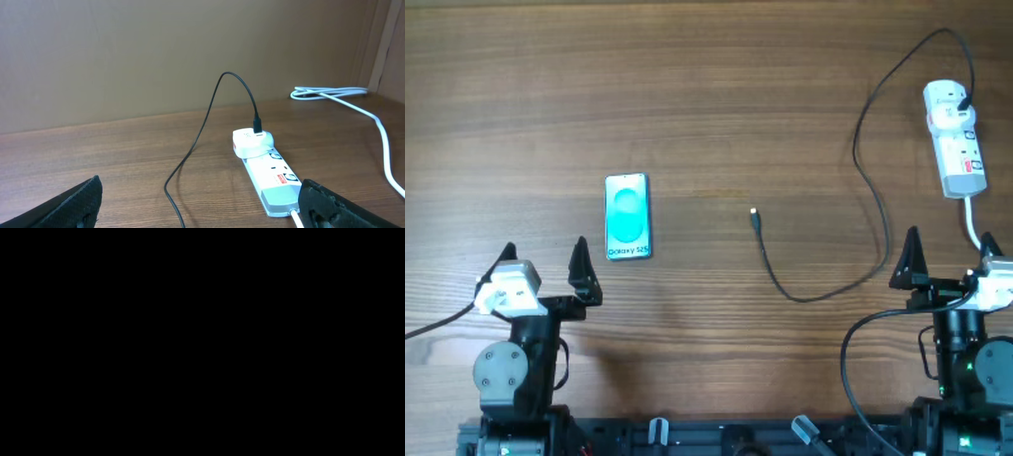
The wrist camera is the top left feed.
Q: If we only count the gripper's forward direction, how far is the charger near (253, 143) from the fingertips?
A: 0.23 m
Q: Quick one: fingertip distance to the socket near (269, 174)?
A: 0.26 m
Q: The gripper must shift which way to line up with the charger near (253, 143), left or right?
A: Right
